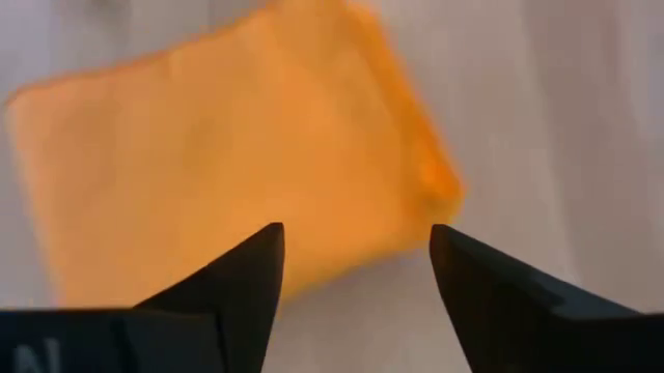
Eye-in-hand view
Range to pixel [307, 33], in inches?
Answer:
Approx. 7.6 in
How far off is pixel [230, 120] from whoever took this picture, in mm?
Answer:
Approx. 179 mm
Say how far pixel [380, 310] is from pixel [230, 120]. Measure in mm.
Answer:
Approx. 126 mm
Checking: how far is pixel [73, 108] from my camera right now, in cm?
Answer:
Approx. 17.1 cm
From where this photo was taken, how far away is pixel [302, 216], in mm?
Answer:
Approx. 171 mm
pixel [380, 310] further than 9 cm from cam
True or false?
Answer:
True
